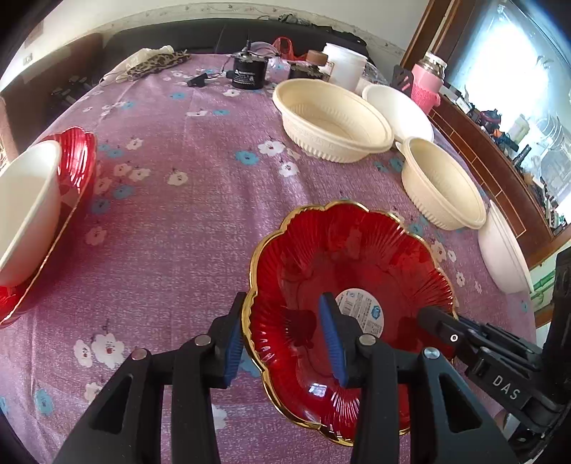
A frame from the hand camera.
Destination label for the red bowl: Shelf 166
Which of these is closer to the viewer: the purple floral cloth near (178, 214) or the white tub near (344, 66)? Use a full sentence.
Of the two, the purple floral cloth near (178, 214) and the white tub near (344, 66), the one nearest the camera is the purple floral cloth.
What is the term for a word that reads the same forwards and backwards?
A palindrome.
How far back from the lens is the point at (130, 122)? Use a full sentence.
Measured from the camera, the point at (130, 122) is 8 in away.
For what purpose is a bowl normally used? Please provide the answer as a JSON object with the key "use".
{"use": "holding or serving food"}
Along the camera's optical axis, how much farther is the black cylinder near (246, 75) than the round white sticker near (364, 306)? Use a full sentence.
Relative to the round white sticker near (364, 306), the black cylinder near (246, 75) is further back by 5 in.
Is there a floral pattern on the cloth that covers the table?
Yes, there is.
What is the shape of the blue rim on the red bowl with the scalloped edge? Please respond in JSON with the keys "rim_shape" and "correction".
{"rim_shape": "scalloped", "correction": "The rim is gold, not blue."}
As seen in the photo, which lies farther from the camera: the pink-sleeved jar near (427, 80) or the point at (323, 358)? Use a full sentence.
Comparing how far the pink-sleeved jar near (427, 80) and the point at (323, 358) are from the camera, the farther is the pink-sleeved jar near (427, 80).
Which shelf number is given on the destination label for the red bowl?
The label gives shelf number 166.
